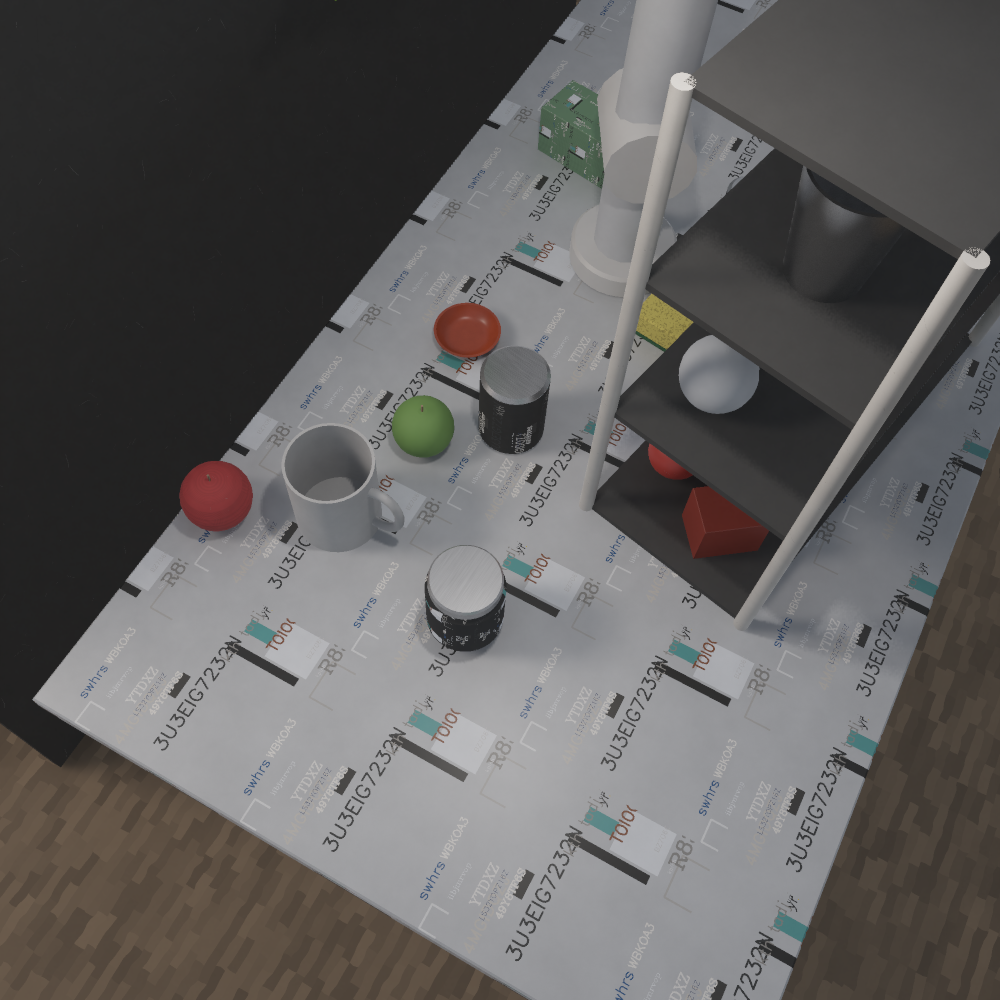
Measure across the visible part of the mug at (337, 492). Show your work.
Actual size ≈ 13.5 cm
Opposite edges: (307, 428), (361, 544)
Apparent size = √((361 − 307)² + (544 − 428)²) = 128 px
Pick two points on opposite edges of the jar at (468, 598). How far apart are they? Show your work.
Actual size ≈ 7.6 cm
Opposite edges: (425, 598), (505, 598)
Apparent size = 505 − 425 = 80 px
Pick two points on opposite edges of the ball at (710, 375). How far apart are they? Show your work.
Actual size ≈ 6.8 cm
Opposite edges: (683, 357), (747, 400)
Apparent size = √((747 − 683)² + (400 − 357)²) = 77 px
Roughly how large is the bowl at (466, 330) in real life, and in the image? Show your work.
Actual size ≈ 7.8 cm
Opposite edges: (434, 330), (500, 330)
Apparent size = 500 − 434 = 66 px
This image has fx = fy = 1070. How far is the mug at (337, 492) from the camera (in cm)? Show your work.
Distance from the camera = focal length × actual size ÷ apparent size = 1070 × 13.5 ÷ 128 = 112.9 cm
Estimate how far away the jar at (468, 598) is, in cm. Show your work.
Distance from the camera = focal length × actual size ÷ apparent size = 1070 × 7.6 ÷ 80 = 101.7 cm
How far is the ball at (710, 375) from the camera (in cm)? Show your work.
Distance from the camera = focal length × actual size ÷ apparent size = 1070 × 6.8 ÷ 77 = 94.5 cm
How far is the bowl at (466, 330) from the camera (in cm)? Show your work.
Distance from the camera = focal length × actual size ÷ apparent size = 1070 × 7.8 ÷ 66 = 126.5 cm
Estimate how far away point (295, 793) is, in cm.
101.5
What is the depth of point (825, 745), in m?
1.054
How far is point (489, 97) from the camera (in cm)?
219.9
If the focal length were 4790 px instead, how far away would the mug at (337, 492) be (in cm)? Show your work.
Distance from the camera = focal length × actual size ÷ apparent size = 4790 × 13.5 ÷ 128 = 505.2 cm
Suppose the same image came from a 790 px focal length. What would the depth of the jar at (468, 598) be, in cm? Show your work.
Distance from the camera = focal length × actual size ÷ apparent size = 790 × 7.6 ÷ 80 = 75.0 cm
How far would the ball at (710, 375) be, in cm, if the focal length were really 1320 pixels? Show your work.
Distance from the camera = focal length × actual size ÷ apparent size = 1320 × 6.8 ÷ 77 = 116.6 cm
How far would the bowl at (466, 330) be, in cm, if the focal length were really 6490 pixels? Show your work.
Distance from the camera = focal length × actual size ÷ apparent size = 6490 × 7.8 ÷ 66 = 767.0 cm
